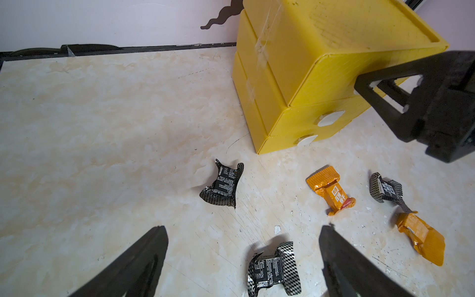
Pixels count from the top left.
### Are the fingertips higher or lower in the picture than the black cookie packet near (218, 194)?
Lower

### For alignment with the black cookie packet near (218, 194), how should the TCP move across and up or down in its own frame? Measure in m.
Left by 0.035 m, then down by 0.112 m

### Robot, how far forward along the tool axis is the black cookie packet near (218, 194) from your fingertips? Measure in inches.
About 5.9 in

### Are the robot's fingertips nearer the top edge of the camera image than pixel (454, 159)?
No

